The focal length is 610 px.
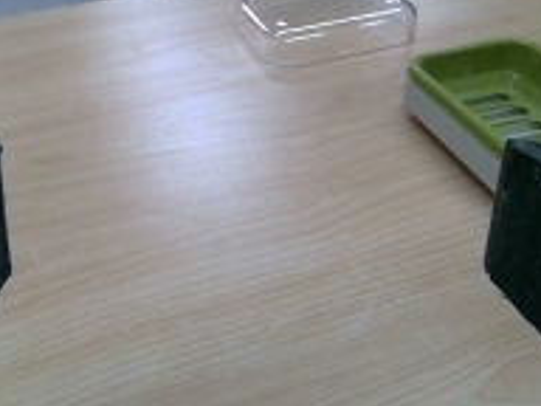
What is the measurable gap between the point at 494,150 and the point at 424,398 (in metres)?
0.142

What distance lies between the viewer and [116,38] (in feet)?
1.695

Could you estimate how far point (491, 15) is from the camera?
536mm

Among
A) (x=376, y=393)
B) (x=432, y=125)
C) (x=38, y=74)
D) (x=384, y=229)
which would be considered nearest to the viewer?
(x=376, y=393)

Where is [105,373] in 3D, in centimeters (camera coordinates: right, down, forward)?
(-7.3, 7.5, 26.8)

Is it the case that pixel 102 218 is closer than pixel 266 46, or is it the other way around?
pixel 102 218

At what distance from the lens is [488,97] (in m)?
0.405

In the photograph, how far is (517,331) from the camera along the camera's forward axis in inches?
11.44

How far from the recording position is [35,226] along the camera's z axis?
1.106 feet

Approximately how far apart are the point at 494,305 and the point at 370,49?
0.830 feet

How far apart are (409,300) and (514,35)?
0.301 m

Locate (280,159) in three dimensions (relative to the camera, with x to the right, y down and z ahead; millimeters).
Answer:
(5, -28, 383)

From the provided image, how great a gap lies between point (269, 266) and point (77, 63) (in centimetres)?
27.1

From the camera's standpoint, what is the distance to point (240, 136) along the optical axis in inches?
15.85

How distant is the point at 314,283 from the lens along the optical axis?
31.0 centimetres

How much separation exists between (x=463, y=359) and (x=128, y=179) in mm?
208

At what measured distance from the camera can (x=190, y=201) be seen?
355mm

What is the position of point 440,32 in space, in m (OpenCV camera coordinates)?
(0.137, -0.140, 0.514)

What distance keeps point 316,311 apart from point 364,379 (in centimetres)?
3.9

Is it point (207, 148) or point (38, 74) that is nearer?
point (207, 148)

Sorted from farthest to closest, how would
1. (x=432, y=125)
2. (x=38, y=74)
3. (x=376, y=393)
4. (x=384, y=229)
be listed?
(x=38, y=74), (x=432, y=125), (x=384, y=229), (x=376, y=393)

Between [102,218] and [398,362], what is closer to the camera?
[398,362]

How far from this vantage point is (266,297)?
0.991 ft
